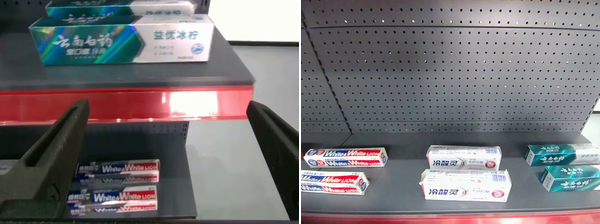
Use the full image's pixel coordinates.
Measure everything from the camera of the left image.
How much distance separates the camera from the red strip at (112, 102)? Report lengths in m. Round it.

0.23 m

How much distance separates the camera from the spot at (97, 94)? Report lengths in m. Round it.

0.23 m

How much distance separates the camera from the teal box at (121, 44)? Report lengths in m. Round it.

0.25 m

